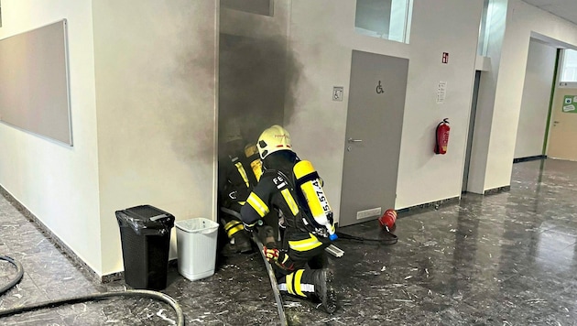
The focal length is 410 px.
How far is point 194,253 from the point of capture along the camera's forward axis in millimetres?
2996

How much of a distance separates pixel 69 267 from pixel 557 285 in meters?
3.82

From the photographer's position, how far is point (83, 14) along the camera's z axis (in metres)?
2.70

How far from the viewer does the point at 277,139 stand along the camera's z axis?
297cm

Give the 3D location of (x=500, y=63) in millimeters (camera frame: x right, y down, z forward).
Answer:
(3194, -1497, 6207)

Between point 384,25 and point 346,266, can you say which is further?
point 384,25

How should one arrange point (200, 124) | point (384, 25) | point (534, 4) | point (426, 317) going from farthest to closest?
point (534, 4), point (384, 25), point (200, 124), point (426, 317)

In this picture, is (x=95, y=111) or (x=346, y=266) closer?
(x=95, y=111)

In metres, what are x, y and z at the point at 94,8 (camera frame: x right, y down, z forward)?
(-1.23, -0.98, 2.61)

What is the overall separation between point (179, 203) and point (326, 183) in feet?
5.42

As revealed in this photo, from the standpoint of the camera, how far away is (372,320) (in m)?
2.62

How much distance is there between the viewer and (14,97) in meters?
4.20

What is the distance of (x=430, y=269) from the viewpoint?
3490 millimetres

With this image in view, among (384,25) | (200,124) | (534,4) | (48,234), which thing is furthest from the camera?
(534,4)

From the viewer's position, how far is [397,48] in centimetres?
469

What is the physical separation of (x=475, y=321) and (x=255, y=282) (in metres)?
1.52

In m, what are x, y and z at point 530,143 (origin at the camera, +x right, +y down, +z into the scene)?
(6.14, -0.50, 10.45)

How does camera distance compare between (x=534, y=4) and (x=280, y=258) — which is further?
(x=534, y=4)

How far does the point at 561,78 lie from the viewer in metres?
10.7

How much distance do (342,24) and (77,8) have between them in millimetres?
2424

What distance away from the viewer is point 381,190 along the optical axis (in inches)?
193

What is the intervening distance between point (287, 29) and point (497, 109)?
4.23 meters

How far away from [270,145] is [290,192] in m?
0.40
